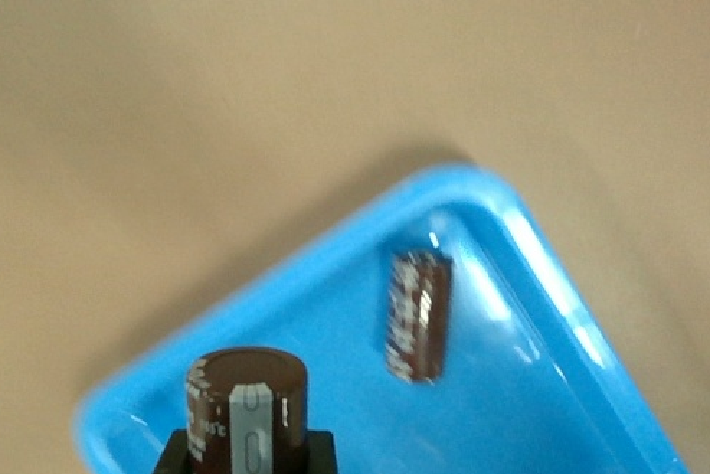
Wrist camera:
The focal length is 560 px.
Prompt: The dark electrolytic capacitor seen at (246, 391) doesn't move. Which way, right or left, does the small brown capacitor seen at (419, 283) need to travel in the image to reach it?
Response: Left.

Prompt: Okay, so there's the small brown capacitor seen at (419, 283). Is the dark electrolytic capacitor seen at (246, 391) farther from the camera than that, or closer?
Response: Closer.

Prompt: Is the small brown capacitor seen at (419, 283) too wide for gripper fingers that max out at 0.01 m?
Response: Yes.

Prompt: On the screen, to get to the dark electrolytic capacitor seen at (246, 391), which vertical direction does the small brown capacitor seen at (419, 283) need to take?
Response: Down.

